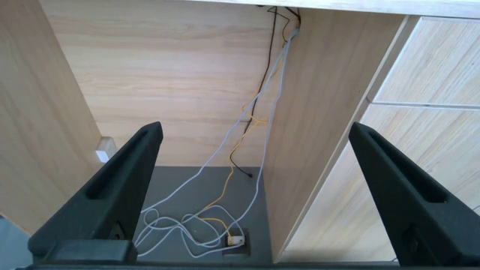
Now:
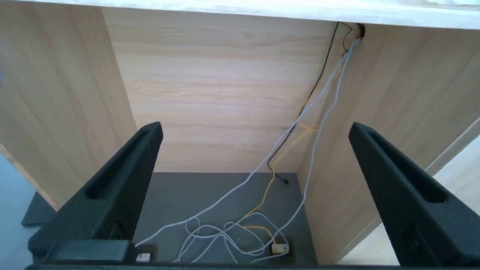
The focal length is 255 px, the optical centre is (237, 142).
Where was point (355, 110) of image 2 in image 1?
[295, 101]
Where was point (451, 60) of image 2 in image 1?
[347, 45]
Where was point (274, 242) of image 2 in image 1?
[228, 234]
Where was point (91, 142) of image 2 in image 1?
[24, 130]
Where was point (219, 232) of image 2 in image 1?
[176, 223]
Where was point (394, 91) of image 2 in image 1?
[316, 80]
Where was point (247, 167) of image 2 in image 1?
[211, 161]
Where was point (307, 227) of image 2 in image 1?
[266, 220]
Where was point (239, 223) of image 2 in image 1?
[197, 216]
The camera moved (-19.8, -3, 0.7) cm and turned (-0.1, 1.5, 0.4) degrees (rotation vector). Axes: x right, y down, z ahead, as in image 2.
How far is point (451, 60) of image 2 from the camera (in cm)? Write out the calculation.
Same point in image 1: (347, 45)
Lens distortion: small
Corrected for the turn = (347, 45) rotated by (0.1, -1.5, -0.4) degrees = (339, 45)
Disparity in x = 339 - 451 = -112 px
Pixels from centre = 339 - 237 = 102 px
Depth = (focal length * move right - pixels from centre * move ahead) / disparity = (255 * (-19.8) - 102 * 0.7) / (-112) = (-5049 - 71.4) / (-112) = -5120.4 / (-112) = 45.7 cm
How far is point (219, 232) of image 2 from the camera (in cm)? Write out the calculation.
Same point in image 1: (176, 223)
Lens distortion: small
Corrected for the turn = (176, 223) rotated by (0.1, -1.5, -0.4) degrees = (170, 223)
Disparity in x = 170 - 219 = -49 px
Pixels from centre = 170 - 237 = -67 px
Depth = (focal length * move right - pixels from centre * move ahead) / disparity = (255 * (-19.8) - (-67) * 0.7) / (-49) = (-5049 - (-46.9)) / (-49) = -5002.1 / (-49) = 102.1 cm
